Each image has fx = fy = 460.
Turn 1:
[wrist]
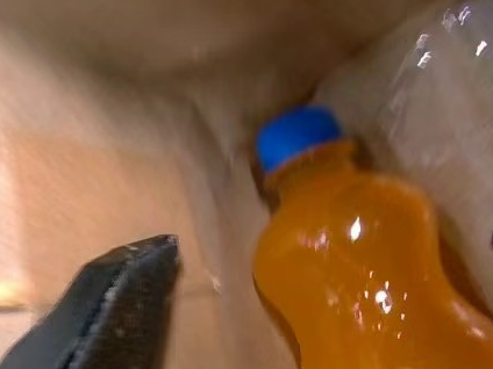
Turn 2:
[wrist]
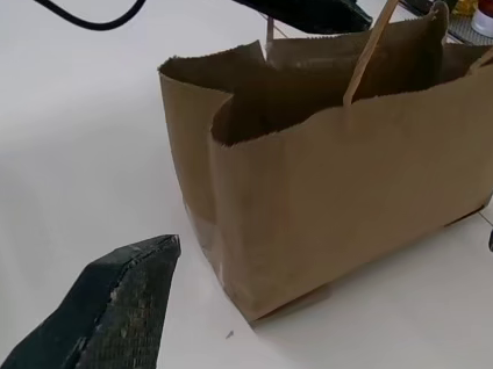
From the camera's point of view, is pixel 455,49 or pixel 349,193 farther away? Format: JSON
{"value": "pixel 455,49"}

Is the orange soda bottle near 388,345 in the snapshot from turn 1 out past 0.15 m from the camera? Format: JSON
{"value": false}

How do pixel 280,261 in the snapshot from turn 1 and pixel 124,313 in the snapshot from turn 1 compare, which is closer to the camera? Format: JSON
{"value": "pixel 124,313 in the snapshot from turn 1"}

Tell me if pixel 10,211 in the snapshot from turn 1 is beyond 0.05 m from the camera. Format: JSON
{"value": true}

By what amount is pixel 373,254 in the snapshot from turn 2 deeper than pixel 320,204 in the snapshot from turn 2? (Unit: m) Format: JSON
{"value_m": 0.052}

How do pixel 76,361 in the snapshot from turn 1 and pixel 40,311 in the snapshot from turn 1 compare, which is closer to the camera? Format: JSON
{"value": "pixel 76,361 in the snapshot from turn 1"}

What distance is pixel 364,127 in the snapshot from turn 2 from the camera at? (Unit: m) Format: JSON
{"value_m": 0.233}

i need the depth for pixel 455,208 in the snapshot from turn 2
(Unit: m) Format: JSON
{"value_m": 0.325}

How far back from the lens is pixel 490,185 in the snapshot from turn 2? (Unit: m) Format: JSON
{"value_m": 0.337}

